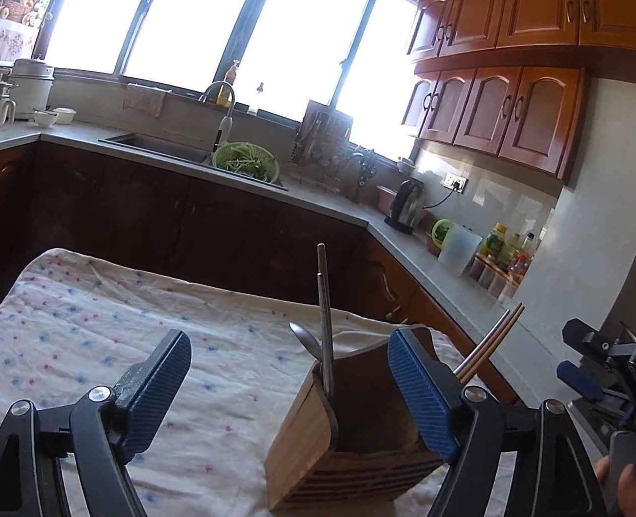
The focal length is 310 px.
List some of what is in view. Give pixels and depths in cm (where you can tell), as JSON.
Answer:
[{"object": "metal spoon", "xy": [305, 340], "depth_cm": 19.8}, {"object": "sink", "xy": [161, 147]}, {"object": "kettle", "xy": [406, 207], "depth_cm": 134.1}, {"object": "wooden utensil holder", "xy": [326, 442], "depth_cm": 16.4}, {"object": "cloth-covered table", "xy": [76, 322], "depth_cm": 28.6}, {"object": "green colander", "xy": [247, 162], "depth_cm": 130.0}]

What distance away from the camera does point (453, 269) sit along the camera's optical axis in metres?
1.034

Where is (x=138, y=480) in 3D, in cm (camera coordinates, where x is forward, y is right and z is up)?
(17.5, -14.3, -18.9)

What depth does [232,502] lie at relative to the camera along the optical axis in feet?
0.648

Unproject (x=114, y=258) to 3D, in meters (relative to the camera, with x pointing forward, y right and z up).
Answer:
(1.063, -0.826, -0.006)

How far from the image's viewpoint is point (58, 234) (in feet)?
3.105

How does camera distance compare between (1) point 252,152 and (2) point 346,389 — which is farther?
(1) point 252,152

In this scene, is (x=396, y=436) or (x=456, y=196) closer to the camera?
(x=396, y=436)

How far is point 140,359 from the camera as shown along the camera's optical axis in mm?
295

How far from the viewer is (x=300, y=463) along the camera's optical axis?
0.606 feet

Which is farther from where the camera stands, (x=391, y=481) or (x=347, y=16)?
(x=347, y=16)

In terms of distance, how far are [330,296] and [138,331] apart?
1098 mm

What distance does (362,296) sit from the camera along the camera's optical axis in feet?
3.811

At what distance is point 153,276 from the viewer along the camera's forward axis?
415 mm

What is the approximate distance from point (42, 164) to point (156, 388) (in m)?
1.336

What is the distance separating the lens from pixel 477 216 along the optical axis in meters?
1.377

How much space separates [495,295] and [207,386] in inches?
39.67

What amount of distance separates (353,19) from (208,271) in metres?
1.732
